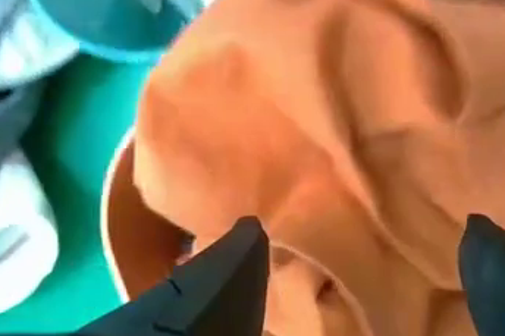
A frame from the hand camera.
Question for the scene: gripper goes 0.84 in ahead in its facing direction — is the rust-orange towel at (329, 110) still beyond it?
Yes.

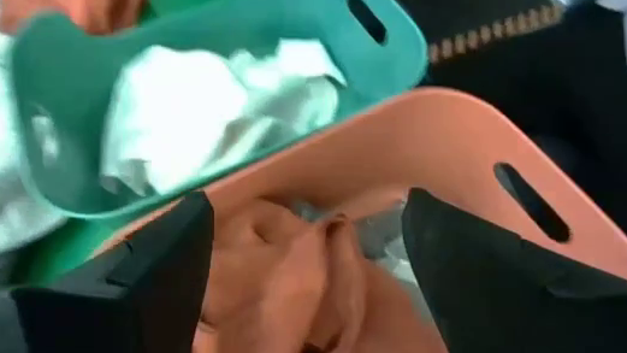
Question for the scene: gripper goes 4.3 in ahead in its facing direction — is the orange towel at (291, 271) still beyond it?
No.

